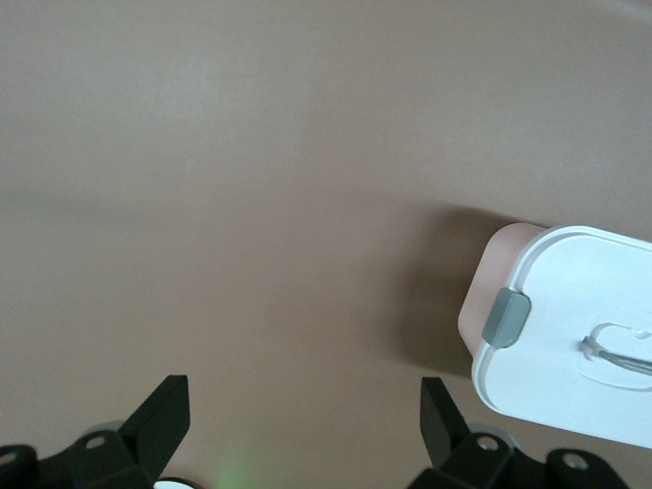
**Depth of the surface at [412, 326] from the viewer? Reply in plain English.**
About 58.8 cm from the camera.

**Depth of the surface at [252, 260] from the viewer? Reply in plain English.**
About 55.5 cm from the camera.

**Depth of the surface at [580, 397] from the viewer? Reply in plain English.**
About 45.8 cm from the camera.

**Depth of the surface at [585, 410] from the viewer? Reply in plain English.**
About 46.3 cm from the camera.

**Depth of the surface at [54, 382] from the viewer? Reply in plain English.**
About 59.3 cm from the camera.

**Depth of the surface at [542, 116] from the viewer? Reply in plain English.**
About 51.8 cm from the camera.

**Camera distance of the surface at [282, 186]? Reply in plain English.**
The camera is 53.0 cm from the surface at [282, 186].

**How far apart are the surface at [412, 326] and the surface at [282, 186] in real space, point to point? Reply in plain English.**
~27.8 cm

